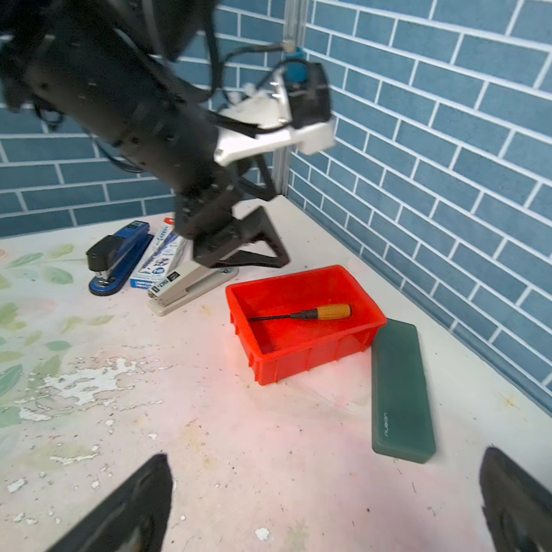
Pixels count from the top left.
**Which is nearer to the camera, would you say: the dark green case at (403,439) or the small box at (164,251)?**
The dark green case

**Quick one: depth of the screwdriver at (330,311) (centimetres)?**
48.0 centimetres

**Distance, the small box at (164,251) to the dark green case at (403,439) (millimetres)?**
458 millimetres

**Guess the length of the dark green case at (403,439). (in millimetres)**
197 millimetres

